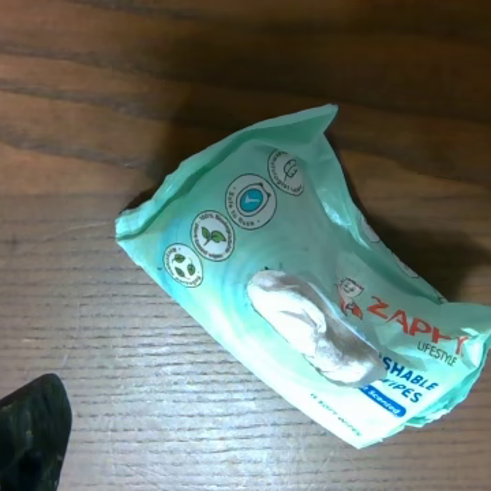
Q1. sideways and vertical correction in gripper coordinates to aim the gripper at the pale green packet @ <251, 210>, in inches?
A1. 0.3 in to the left, 1.2 in up

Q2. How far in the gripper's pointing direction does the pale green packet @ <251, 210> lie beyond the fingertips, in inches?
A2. approximately 1.5 in

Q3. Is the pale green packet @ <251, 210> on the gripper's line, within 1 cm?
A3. nope

